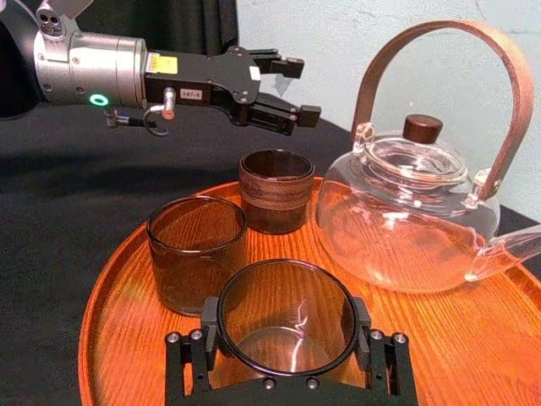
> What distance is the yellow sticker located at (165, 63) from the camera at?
11.3 in
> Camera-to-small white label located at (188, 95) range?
11.5 in
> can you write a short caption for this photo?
a robot gripper holds a dark glass cup near a clear teapot while another robot arm reaches in.
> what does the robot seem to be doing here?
it seems to be handling cups from a tea set, maybe getting ready to serve tea.
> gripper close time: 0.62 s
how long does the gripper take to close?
0.62 s
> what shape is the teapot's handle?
a tall curved arch
